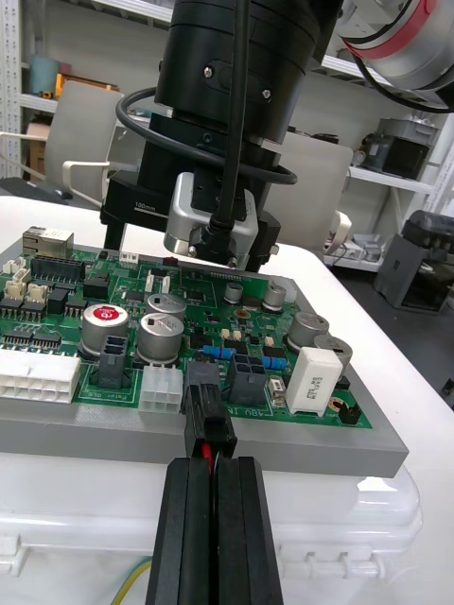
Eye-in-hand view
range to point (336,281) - 75.9 centimetres
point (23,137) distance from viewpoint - 182.0 centimetres
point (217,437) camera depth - 10.6 centimetres
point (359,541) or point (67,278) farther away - point (67,278)
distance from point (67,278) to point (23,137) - 202.2 centimetres
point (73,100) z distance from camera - 175.6 centimetres
